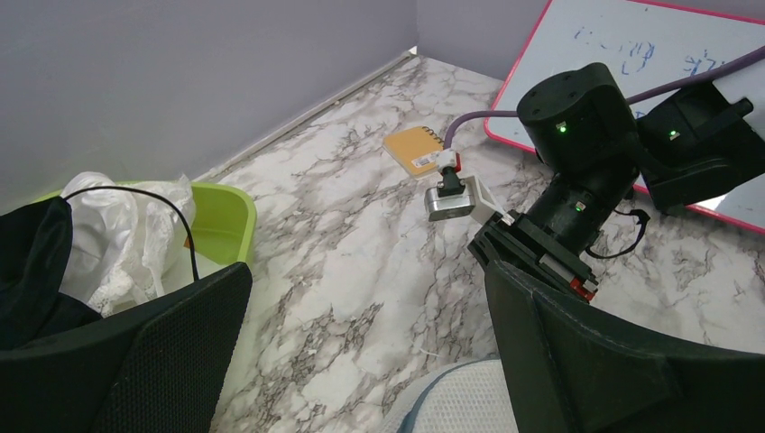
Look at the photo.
L/R of the black garment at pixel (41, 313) w.r.t. gripper - left
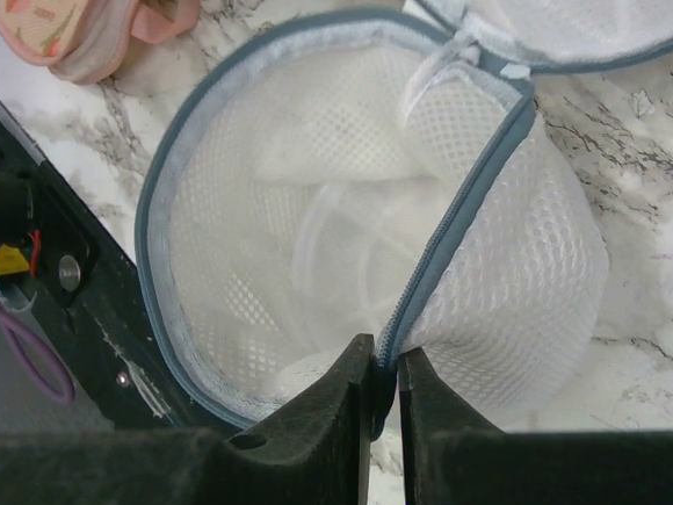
L/R of the laundry bag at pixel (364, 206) w.r.t. gripper - left
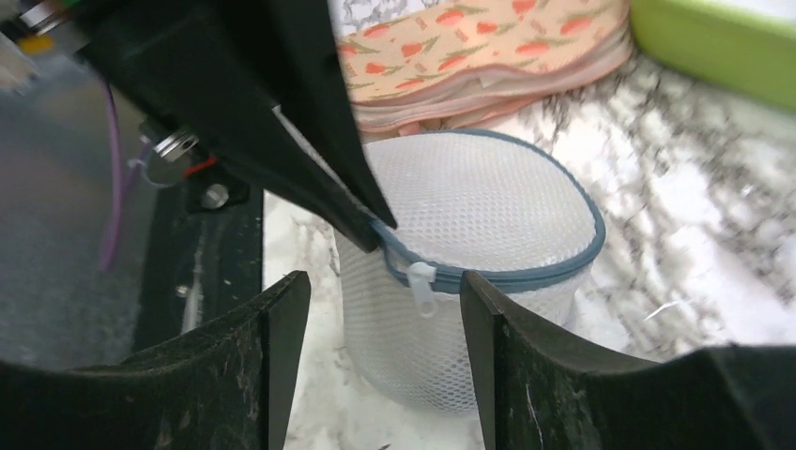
L/R of the laundry bag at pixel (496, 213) w.r.t. gripper - right
